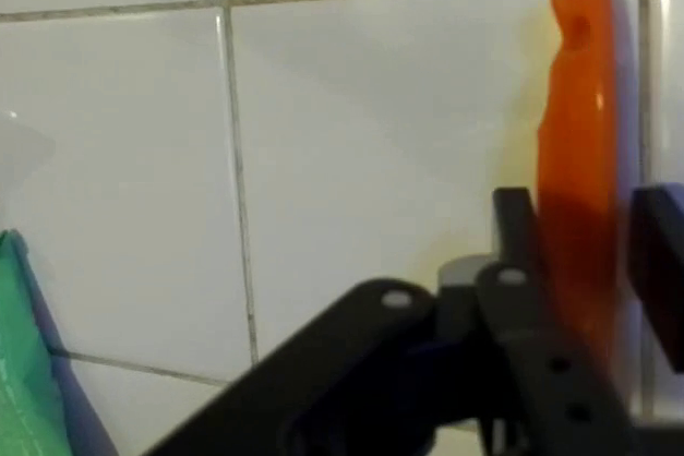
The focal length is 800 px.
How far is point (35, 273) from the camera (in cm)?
27.0
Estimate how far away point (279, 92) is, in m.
0.216
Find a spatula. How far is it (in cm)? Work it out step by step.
Pixel: (580, 121)
Edge pixels: (536, 172), (618, 172)
Size in pixels = 618 - 536 = 82 px
True size ~ 1.7 cm
Distance from the camera = focal length * true size / size in pixels = 800 * 1.7 / 82 = 16.6 cm
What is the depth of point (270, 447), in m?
0.090
